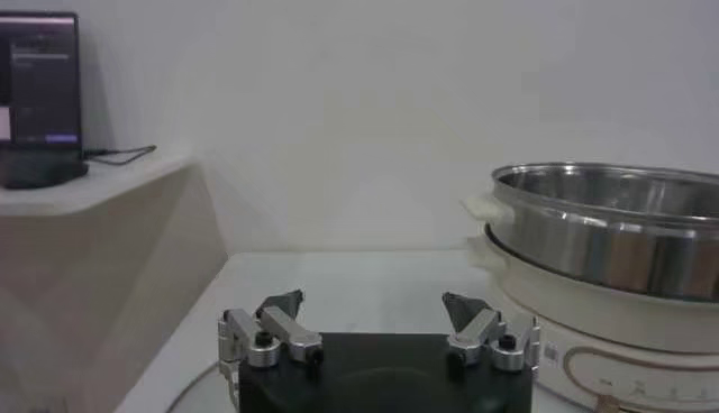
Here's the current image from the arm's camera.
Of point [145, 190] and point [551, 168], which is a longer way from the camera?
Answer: Point [145, 190]
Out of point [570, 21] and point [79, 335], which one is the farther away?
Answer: Point [79, 335]
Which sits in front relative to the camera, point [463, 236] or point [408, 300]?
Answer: Point [408, 300]
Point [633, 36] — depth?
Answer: 66.8 cm
